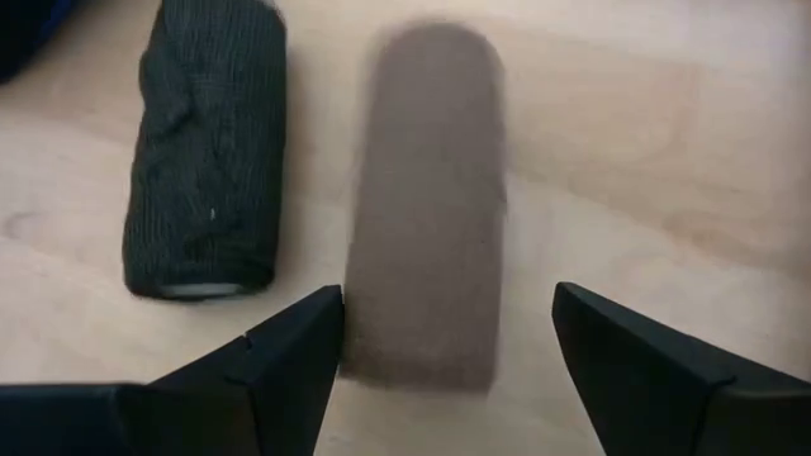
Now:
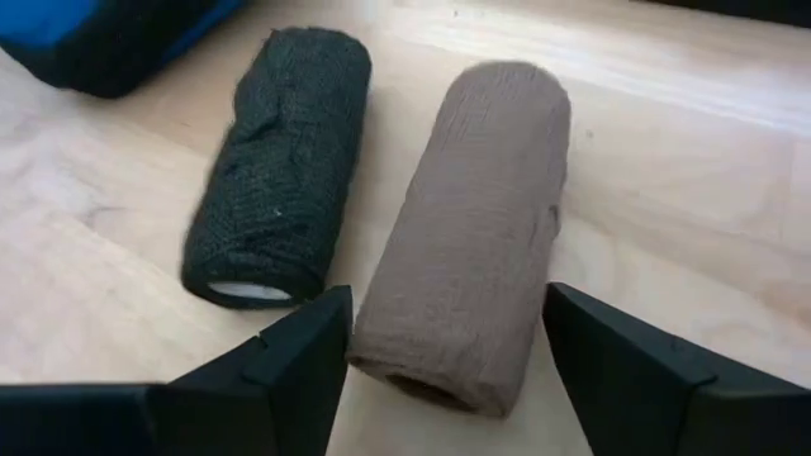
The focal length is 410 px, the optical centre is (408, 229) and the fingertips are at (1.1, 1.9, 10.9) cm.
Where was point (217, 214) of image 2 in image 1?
[149, 223]
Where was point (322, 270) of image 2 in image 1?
[269, 259]
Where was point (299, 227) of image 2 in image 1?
[237, 223]
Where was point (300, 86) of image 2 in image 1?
[210, 66]
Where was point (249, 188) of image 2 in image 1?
[176, 191]
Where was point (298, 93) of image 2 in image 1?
[208, 74]
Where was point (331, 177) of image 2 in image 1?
[261, 166]
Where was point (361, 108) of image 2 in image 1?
[282, 81]
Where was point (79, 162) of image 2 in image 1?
out of view
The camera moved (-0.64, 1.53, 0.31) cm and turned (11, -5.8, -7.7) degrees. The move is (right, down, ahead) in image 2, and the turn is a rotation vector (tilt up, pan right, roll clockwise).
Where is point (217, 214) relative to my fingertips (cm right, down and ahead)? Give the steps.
Same point in image 1: (149, 223)
Lens distortion: small
Corrected for the turn = (149, 223) rotated by (-11, 5.8, 7.7) degrees = (200, 270)
Parallax in y = 270 - 214 = 56 px
Pixels from centre = 270 - 229 = 41 px
Depth = (focal length * move down - pixels from centre * move ahead) / parallax = (410 * 1.53 - 41 * 0.31) / 56 = (627.3 - 12.71) / 56 = 614.59 / 56 = 11.0 cm
Right of the camera = (x - centre x) * depth / focal length = (217 - 408) * 11.0 / 410 = -5.1 cm
Down from the camera = (y - centre y) * depth / focal length = (214 - 229) * 11.0 / 410 = -0.4 cm
Offset = (right, down, depth) - fingertips = (-5.1, -0.4, 11.0) - (1.1, 1.9, 10.9) = (-6.2, -2.3, 0.1) cm
If I closed now, would that point be between the fingertips? no
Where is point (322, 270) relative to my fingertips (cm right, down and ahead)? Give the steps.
Same point in image 1: (269, 259)
Lens distortion: small
Corrected for the turn = (269, 259) rotated by (-11, 5.8, 7.7) degrees = (303, 322)
Parallax in y = 322 - 270 = 52 px
Pixels from centre = 322 - 229 = 93 px
Depth = (focal length * move down - pixels from centre * move ahead) / parallax = (410 * 1.53 - 93 * 0.31) / 52 = (627.3 - 28.83) / 52 = 598.47 / 52 = 11.5 cm
Right of the camera = (x - centre x) * depth / focal length = (322 - 408) * 11.5 / 410 = -2.4 cm
Down from the camera = (y - centre y) * depth / focal length = (270 - 229) * 11.5 / 410 = 1.1 cm
Offset = (right, down, depth) - fingertips = (-2.4, 1.1, 11.5) - (1.1, 1.9, 10.9) = (-3.5, -0.8, 0.6) cm
If I closed now, would that point be between the fingertips? maybe
